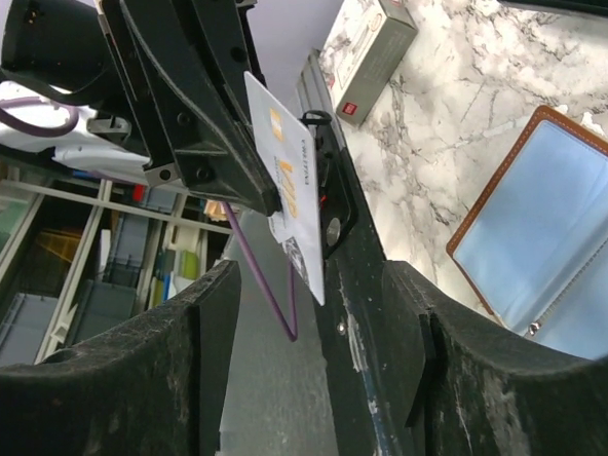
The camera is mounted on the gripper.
Along the tool's pointing axis, how far past the tip is the wallet (metres)? Tell me briefly.
Roughly 0.020 metres ahead of the tips.
quick check: the wallet left or right of the tool tip
Tell me briefly.
Hmm, right.
